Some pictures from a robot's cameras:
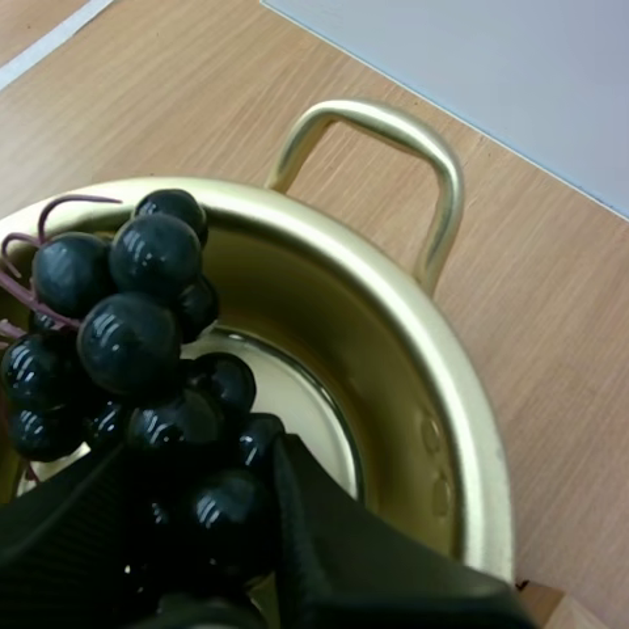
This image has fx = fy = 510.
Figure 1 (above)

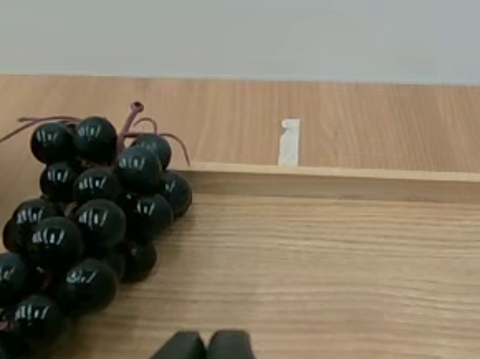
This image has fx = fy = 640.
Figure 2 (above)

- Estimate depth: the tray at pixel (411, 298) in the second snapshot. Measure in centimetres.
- Roughly 28.7 centimeters
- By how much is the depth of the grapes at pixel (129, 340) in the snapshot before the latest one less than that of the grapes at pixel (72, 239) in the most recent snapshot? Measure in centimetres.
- 14.3 centimeters
